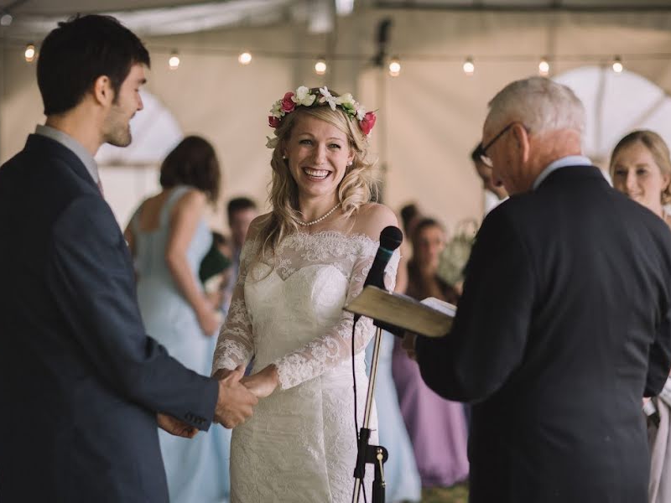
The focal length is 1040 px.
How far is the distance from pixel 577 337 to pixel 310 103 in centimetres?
147

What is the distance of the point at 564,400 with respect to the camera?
2.47m

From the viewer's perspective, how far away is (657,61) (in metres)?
9.85

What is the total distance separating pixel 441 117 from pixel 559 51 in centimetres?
129

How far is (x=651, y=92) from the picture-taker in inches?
390

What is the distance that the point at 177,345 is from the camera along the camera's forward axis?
18.7 feet

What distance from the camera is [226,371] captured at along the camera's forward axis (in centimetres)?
331

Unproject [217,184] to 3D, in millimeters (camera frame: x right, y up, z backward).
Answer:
(-647, 366, -5682)

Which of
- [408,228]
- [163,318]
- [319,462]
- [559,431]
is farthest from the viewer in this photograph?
[408,228]

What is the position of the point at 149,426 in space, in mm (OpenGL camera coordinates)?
(-477, -449, -2656)

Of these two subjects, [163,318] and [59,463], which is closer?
[59,463]

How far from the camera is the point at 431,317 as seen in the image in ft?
8.39

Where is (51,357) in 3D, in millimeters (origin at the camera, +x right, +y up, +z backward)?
(-692, -259, -2518)

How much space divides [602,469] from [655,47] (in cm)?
821

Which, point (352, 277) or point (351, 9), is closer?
point (352, 277)

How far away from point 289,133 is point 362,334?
0.78m

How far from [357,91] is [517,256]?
24.9 ft

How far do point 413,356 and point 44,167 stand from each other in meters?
1.08

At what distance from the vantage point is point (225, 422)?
2941 mm

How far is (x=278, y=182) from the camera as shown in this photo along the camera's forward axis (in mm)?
3676

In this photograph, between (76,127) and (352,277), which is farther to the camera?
(352,277)

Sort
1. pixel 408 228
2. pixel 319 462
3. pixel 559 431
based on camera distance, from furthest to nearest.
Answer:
pixel 408 228 > pixel 319 462 > pixel 559 431

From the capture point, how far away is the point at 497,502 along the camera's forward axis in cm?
255
